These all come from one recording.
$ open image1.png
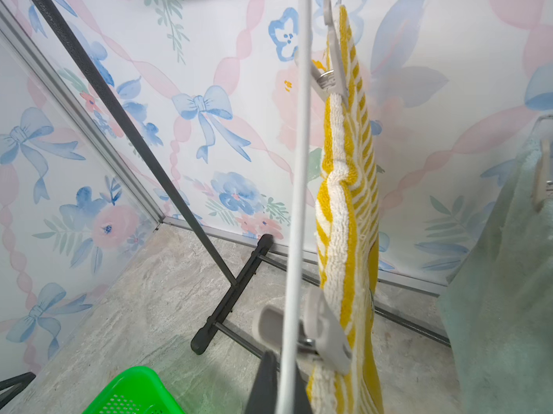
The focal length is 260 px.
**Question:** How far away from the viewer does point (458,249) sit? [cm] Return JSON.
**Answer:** {"estimate_cm": 48.1}

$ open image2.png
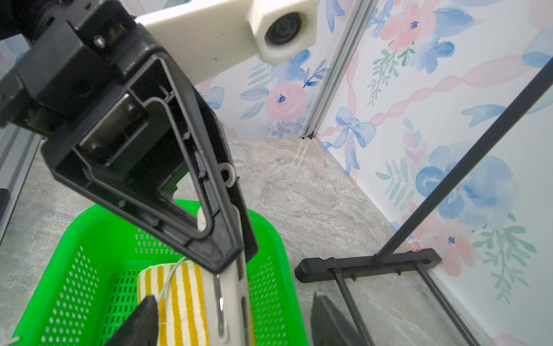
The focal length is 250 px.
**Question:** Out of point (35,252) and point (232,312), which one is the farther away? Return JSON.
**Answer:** {"estimate": "point (35,252)"}

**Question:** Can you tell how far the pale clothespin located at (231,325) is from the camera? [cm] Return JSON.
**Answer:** {"estimate_cm": 9.3}

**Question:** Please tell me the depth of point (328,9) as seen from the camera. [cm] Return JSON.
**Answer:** {"estimate_cm": 62.9}

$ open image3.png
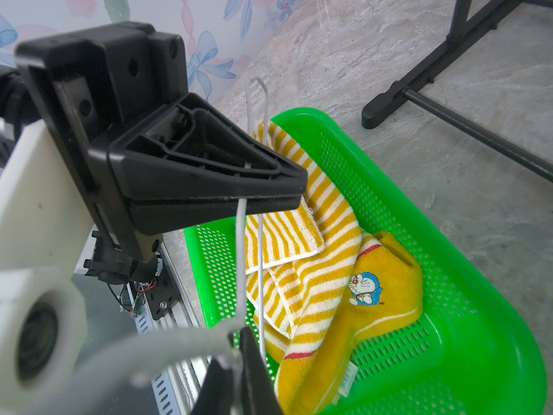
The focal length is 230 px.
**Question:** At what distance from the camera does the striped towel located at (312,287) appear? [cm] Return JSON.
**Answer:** {"estimate_cm": 26.6}

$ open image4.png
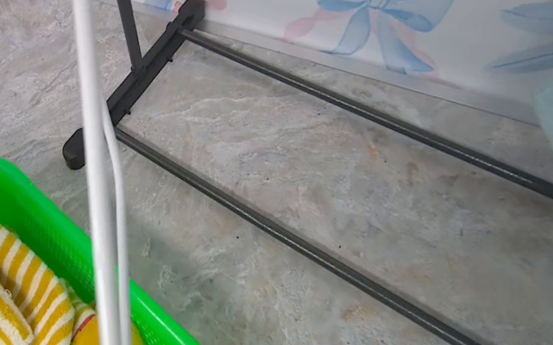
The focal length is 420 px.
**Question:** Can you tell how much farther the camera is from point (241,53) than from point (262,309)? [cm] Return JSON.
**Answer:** {"estimate_cm": 17.6}

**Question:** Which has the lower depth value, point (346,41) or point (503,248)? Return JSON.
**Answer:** {"estimate": "point (503,248)"}

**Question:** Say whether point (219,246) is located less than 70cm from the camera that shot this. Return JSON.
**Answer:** {"estimate": true}

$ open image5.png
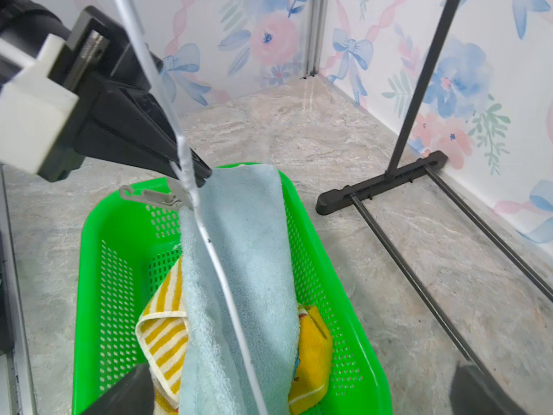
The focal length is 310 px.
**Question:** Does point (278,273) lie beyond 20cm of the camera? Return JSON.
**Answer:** {"estimate": true}

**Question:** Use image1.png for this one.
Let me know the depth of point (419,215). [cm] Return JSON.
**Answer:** {"estimate_cm": 47.2}

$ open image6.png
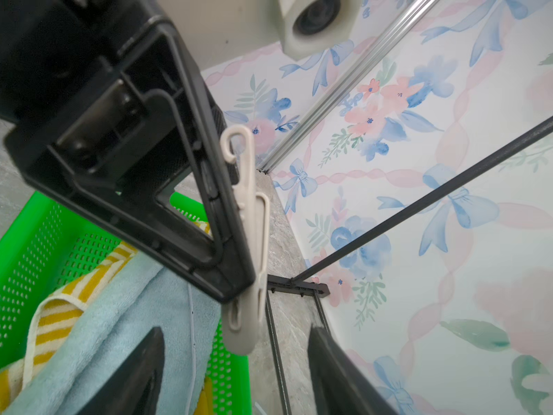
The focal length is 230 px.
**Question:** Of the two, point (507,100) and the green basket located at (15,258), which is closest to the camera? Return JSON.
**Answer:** {"estimate": "green basket located at (15,258)"}

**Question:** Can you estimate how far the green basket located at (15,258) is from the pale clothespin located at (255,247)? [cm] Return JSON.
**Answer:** {"estimate_cm": 23.5}

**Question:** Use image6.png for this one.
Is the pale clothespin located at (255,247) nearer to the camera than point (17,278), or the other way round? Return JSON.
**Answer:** {"estimate": "pale clothespin located at (255,247)"}

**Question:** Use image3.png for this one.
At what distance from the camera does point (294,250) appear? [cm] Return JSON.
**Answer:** {"estimate_cm": 30.0}

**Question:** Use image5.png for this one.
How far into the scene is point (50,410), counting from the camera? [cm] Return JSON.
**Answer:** {"estimate_cm": 36.3}

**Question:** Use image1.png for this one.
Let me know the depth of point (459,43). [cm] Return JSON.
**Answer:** {"estimate_cm": 29.3}

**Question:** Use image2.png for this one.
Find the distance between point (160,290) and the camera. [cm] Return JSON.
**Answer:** {"estimate_cm": 28.5}

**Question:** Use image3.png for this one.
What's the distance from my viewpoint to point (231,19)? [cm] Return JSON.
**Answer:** {"estimate_cm": 58.8}

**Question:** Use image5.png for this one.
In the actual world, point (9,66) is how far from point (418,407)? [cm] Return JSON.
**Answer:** {"estimate_cm": 45.0}

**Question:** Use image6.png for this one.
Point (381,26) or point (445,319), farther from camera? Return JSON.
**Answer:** {"estimate": "point (381,26)"}

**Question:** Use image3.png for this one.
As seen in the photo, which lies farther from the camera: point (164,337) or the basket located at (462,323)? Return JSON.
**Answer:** {"estimate": "basket located at (462,323)"}

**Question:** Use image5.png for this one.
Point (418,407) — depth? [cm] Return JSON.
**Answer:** {"estimate_cm": 35.7}

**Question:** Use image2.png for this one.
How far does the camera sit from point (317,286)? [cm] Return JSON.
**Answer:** {"estimate_cm": 43.2}

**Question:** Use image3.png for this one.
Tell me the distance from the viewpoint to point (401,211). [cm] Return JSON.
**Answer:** {"estimate_cm": 25.8}

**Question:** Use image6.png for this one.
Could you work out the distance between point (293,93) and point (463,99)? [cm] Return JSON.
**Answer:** {"estimate_cm": 39.4}

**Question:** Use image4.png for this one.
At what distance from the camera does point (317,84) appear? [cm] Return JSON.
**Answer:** {"estimate_cm": 60.3}

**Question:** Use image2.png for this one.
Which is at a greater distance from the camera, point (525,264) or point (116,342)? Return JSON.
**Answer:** {"estimate": "point (525,264)"}

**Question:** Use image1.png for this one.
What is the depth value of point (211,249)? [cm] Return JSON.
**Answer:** {"estimate_cm": 54.4}

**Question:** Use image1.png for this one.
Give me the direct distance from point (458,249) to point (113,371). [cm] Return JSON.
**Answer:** {"estimate_cm": 77.5}

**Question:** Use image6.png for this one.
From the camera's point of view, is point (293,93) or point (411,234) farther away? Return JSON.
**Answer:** {"estimate": "point (293,93)"}

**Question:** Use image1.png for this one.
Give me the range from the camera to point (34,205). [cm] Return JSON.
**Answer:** {"estimate_cm": 65.4}

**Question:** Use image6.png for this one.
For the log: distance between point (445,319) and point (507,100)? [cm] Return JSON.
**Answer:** {"estimate_cm": 42.0}

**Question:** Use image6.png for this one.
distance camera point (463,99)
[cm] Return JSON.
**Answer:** {"estimate_cm": 57.4}

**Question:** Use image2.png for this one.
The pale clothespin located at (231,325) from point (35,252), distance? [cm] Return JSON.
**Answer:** {"estimate_cm": 39.0}

